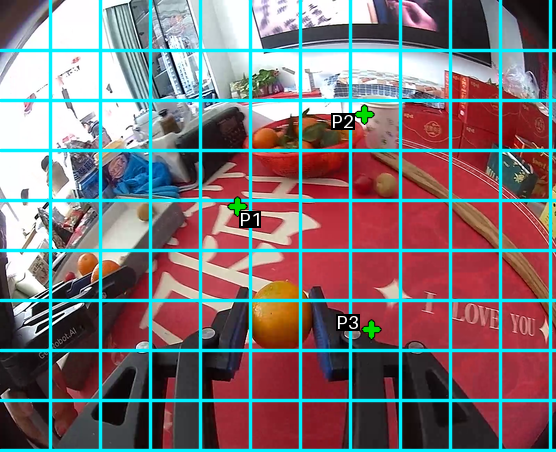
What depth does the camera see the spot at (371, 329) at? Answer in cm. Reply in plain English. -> 13.2 cm, roughly.
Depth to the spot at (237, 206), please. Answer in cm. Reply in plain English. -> Approximately 26.4 cm.
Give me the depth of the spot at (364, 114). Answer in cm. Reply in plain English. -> Around 26.9 cm.
